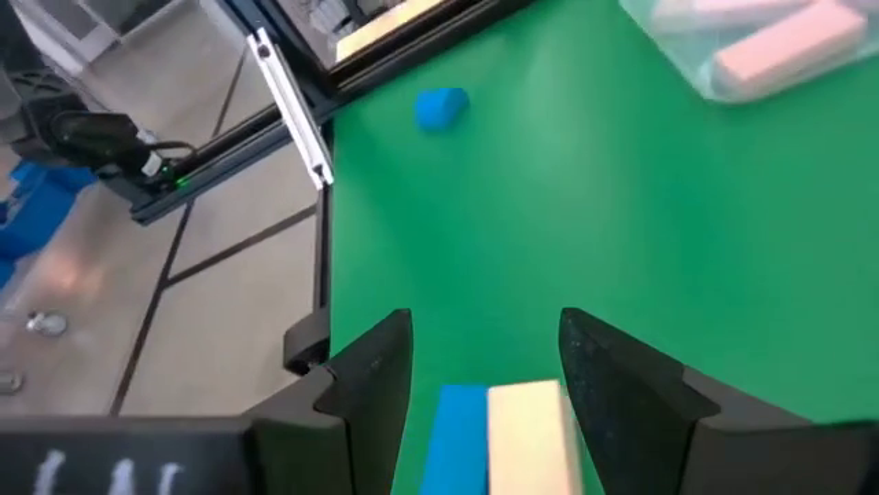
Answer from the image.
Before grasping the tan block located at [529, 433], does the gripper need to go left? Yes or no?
No.
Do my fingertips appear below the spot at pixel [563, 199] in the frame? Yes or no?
Yes.
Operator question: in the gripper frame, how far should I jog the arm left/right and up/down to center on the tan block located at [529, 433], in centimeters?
The alignment correction needed for the tan block located at [529, 433] in the gripper's frame is 2.2 cm right and 6.6 cm down.
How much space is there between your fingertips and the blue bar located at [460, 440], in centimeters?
Around 10.1 cm to the blue bar located at [460, 440].
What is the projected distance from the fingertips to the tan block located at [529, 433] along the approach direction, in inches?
1.4 in ahead.
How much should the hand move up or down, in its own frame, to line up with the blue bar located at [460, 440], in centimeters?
In the tool frame, the vertical correction needed to align with the blue bar located at [460, 440] is 8.7 cm down.
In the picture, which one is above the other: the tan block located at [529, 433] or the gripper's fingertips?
The gripper's fingertips appear above the tan block located at [529, 433] in the picture.
